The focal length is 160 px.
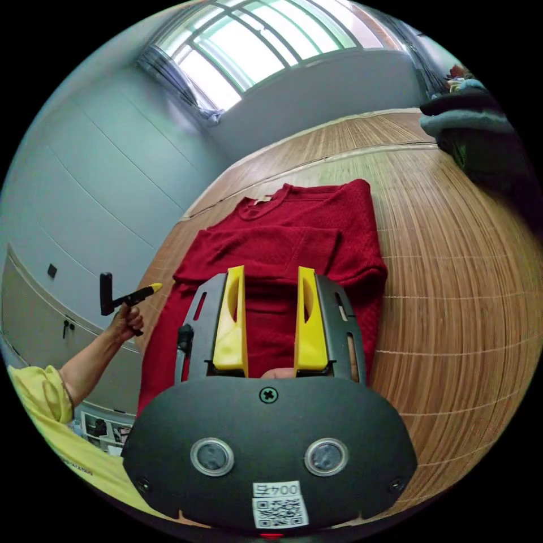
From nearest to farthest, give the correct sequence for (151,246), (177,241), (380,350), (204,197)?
(380,350) → (177,241) → (204,197) → (151,246)

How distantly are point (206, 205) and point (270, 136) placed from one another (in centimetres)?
166.5

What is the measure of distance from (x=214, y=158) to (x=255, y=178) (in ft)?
6.35

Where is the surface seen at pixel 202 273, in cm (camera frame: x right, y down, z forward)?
(-20.6, -1.3, 43.5)

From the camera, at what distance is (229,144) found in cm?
191.4

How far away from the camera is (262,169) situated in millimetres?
768

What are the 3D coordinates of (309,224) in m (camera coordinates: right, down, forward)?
(0.078, -0.113, 0.323)

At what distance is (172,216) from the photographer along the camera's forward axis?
161.6cm

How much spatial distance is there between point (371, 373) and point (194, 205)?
154.6cm

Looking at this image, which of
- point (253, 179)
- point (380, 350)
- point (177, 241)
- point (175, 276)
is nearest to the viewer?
point (380, 350)

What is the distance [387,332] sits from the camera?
0.562 feet

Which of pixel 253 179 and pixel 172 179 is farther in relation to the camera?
pixel 172 179

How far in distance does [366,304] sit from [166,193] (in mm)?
2170

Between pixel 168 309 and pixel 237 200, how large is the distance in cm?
54.9

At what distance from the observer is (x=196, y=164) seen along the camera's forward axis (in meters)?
1.72

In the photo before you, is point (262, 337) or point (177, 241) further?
point (177, 241)

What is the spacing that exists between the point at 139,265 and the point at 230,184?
1298mm

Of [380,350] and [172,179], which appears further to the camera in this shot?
[172,179]

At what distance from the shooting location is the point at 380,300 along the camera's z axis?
0.19 meters

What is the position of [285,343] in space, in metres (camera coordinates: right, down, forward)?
(0.020, 0.101, 0.233)

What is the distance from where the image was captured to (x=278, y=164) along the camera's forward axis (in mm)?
695

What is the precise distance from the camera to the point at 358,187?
0.27 m

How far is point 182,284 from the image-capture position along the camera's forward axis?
0.50m
